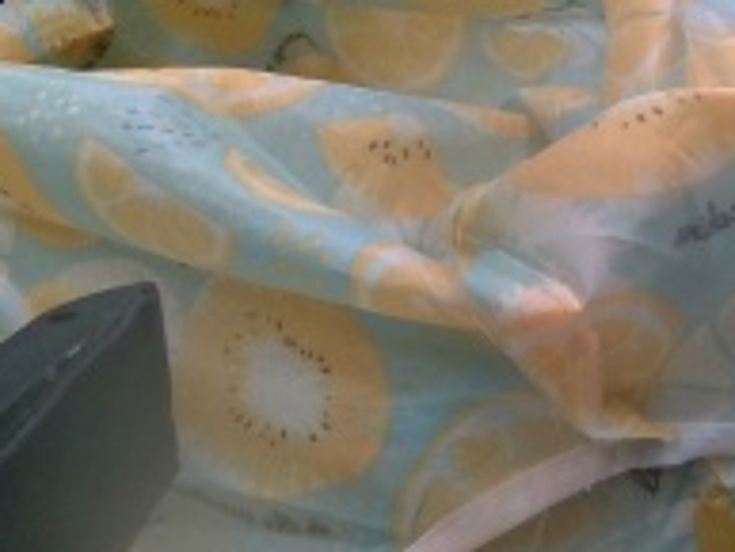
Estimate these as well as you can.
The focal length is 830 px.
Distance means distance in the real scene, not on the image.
[request] What's the straight distance from pixel (595, 215) over to pixel (108, 161)? Round it. Answer in a sentence.
[reply] Going straight from pixel (595, 215) to pixel (108, 161) covers 0.09 m.
[request] Tell me the distance from the viewpoint to pixel (500, 1). Round it. Answer in a sentence.
[reply] The picture puts pixel (500, 1) at a depth of 0.22 m.
[request] Depth to pixel (595, 215), please. Round it. Answer in a sentence.
[reply] From where the picture was taken, pixel (595, 215) is about 0.13 m away.
